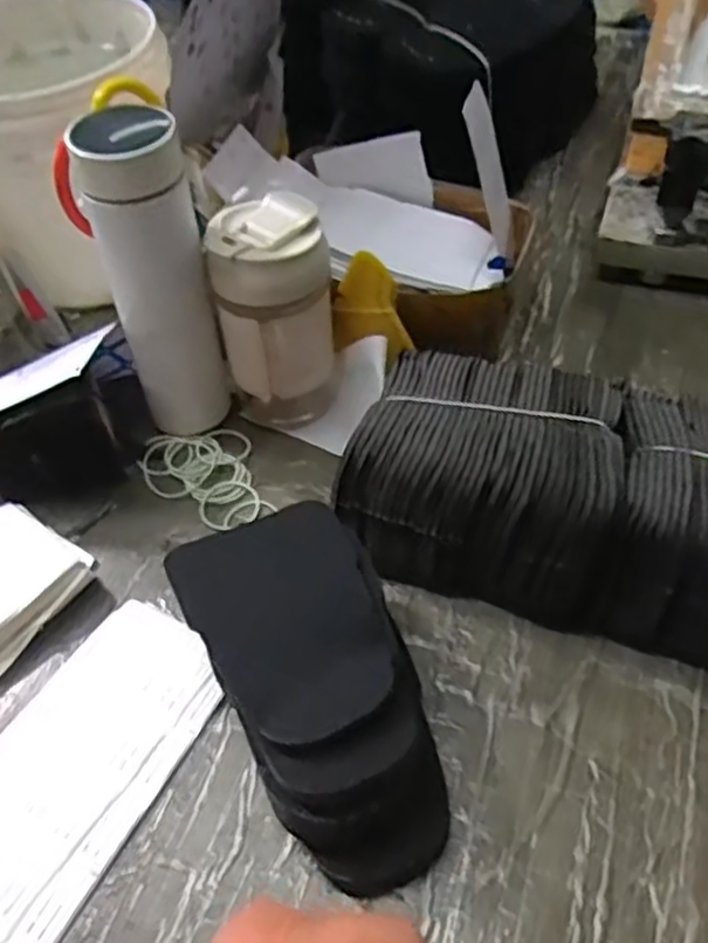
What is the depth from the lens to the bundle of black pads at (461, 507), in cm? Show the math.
Edge pixels: (347, 446), (614, 525)
Real size parallel to the image plane ≈ 17.7 cm
Size in the image = √((614 − 347)² + (525 − 446)²) = 278 px
Focal length ≈ 780 px
Distance from the camera = focal length × real size ÷ size in the image = 780 × 17.7 ÷ 278 = 49.7 cm
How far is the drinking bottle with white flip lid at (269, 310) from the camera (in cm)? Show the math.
Edge pixels: (256, 199), (301, 423)
Real size parallel to the image plane ≈ 16.7 cm
Size in the image = √((301 − 256)² + (423 − 199)²) = 228 px
Distance from the camera = focal length × real size ÷ size in the image = 780 × 16.7 ÷ 228 = 57.1 cm
